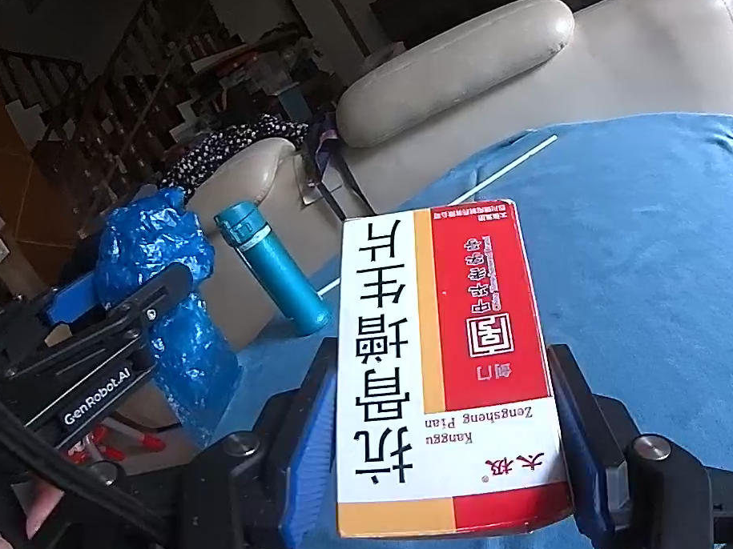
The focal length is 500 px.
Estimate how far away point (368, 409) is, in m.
0.097
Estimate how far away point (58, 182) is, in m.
2.414
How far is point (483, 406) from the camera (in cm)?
9.5
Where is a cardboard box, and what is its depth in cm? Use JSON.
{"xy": [447, 438], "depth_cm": 9.1}
